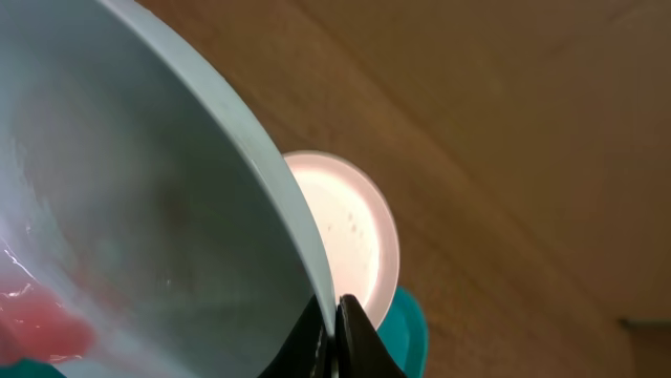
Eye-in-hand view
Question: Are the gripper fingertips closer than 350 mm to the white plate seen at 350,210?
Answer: Yes.

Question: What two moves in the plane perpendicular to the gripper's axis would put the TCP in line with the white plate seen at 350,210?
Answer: Right 16 mm, down 84 mm.

